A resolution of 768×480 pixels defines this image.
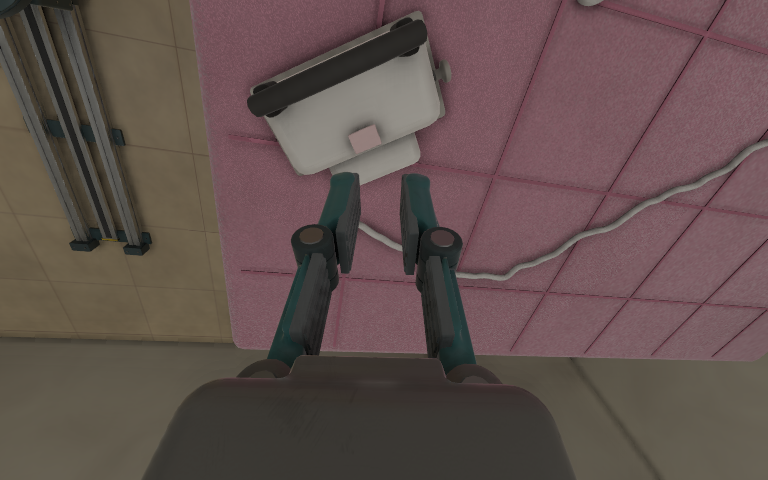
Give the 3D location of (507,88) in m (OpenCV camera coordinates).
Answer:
(0.179, -0.219, 0.418)

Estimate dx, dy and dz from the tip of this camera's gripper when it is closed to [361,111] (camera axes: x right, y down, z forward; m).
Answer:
(-0.025, -0.141, 0.210)

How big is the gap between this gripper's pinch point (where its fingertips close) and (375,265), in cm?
43.1

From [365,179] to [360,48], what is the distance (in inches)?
7.31

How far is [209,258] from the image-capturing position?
1407 mm

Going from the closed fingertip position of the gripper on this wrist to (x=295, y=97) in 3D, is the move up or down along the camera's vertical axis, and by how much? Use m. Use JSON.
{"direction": "up", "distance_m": 0.114}

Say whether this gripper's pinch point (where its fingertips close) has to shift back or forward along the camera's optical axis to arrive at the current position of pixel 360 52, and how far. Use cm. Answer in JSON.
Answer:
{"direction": "forward", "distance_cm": 11.0}

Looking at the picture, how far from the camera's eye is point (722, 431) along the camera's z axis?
4.252ft

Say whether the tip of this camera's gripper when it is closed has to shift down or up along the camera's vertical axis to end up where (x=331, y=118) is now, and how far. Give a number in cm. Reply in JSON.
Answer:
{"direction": "up", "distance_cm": 13.2}

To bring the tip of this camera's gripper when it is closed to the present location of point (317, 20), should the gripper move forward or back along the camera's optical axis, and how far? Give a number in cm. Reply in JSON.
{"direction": "forward", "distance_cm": 21.8}

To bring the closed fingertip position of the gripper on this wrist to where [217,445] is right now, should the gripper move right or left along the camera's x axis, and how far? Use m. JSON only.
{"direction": "left", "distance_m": 0.025}

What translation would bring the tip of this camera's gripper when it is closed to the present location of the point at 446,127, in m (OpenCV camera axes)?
(0.097, -0.157, 0.302)

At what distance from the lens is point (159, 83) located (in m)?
1.014

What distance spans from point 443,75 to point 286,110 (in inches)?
7.63

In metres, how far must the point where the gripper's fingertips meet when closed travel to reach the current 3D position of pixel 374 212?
0.367

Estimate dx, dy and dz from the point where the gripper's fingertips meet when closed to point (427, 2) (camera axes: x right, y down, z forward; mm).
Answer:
(56, -279, 220)

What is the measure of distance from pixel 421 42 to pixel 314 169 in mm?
193

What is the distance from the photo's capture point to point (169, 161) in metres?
1.153

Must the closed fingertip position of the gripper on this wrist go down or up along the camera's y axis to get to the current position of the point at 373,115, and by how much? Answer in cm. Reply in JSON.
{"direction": "up", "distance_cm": 13.7}

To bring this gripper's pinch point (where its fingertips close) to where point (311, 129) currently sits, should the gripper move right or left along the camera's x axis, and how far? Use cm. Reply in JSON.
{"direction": "left", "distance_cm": 8.6}
